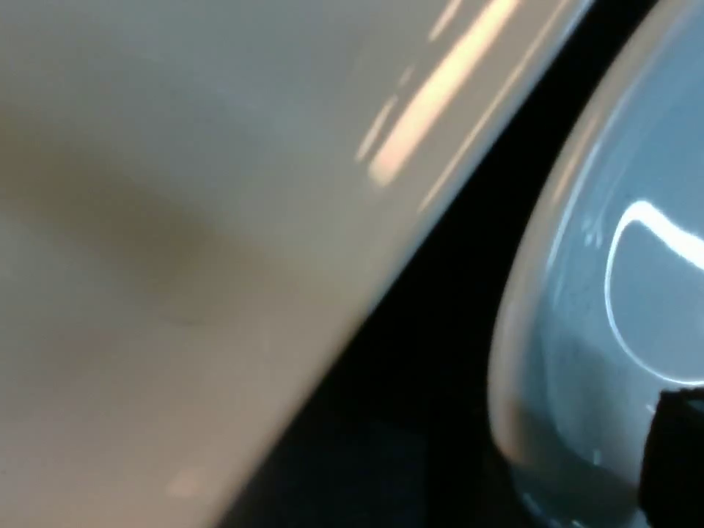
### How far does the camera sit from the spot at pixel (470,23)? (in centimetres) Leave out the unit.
9.7

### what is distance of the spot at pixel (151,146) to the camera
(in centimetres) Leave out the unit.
8.9

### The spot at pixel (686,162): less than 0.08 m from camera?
no

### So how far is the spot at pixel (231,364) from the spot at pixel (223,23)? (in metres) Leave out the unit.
0.052

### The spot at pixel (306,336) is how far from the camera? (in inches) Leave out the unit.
4.3

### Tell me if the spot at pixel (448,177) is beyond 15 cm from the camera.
no

